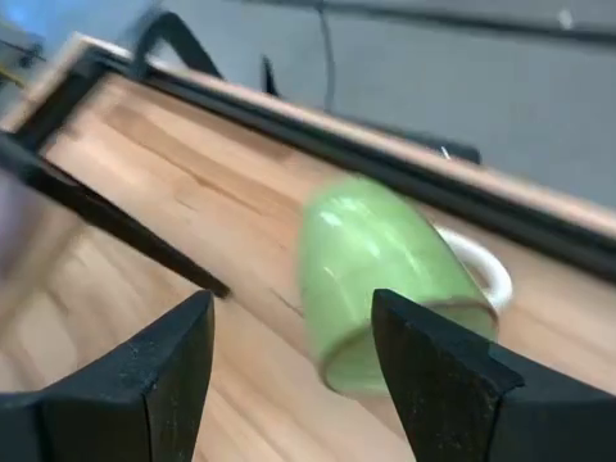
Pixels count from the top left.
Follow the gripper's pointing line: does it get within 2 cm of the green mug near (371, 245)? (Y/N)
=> N
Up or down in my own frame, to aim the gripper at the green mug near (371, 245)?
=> down
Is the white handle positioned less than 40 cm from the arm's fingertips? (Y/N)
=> Y
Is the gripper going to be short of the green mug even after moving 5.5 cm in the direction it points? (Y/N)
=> Y
